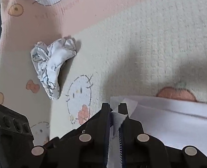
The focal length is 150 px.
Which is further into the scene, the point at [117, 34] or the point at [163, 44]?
From the camera's viewpoint, the farther of the point at [117, 34] and the point at [163, 44] is the point at [117, 34].
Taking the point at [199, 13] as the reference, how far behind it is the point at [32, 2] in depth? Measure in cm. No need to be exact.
Relative to the camera, the point at [32, 2] is deeper than the point at [199, 13] by 37 cm.
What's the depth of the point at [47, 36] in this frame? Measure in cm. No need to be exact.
Relative to the camera, the point at [47, 36] sits at a depth of 53 cm.
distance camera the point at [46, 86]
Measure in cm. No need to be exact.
Measured from the camera, the point at [46, 86] is 42 cm away.
